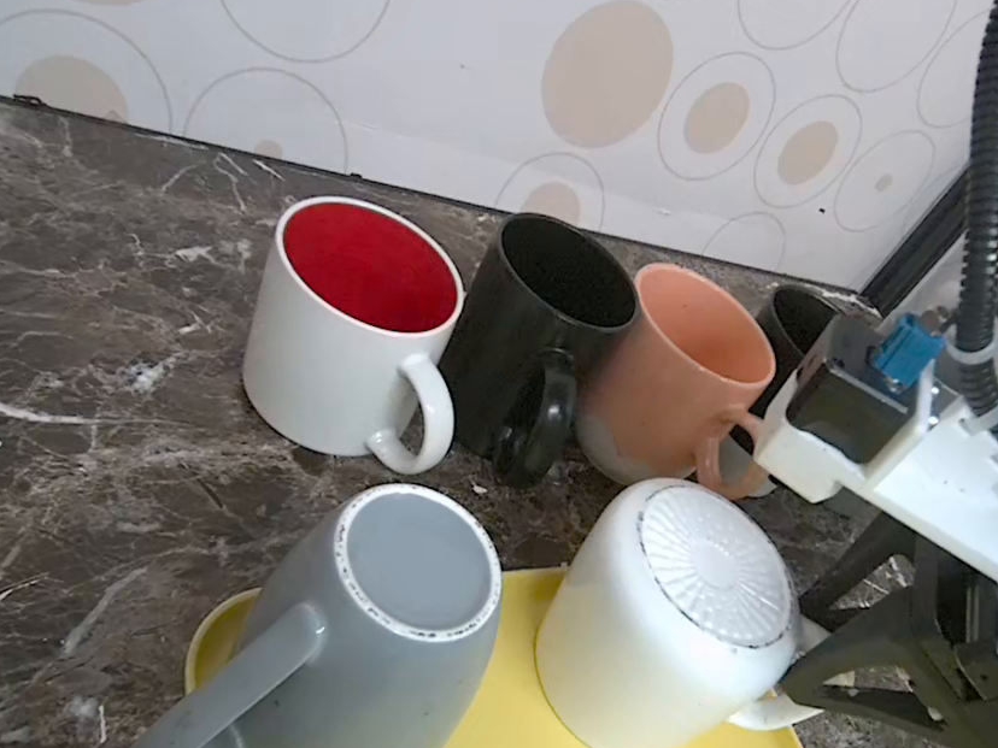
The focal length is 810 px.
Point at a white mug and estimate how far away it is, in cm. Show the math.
Position in the image: (669, 614)
Edges: (566, 574), (773, 686)
Size in the image = √((773 − 566)² + (686 − 574)²) = 235 px
Real size ≈ 9.0 cm
Distance = focal length × real size / size in the image = 810 × 9.0 / 235 = 31.0 cm
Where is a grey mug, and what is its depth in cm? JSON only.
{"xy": [371, 653], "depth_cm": 22.2}
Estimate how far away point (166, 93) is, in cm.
49.3
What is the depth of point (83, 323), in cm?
36.6
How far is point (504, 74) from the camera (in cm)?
56.8
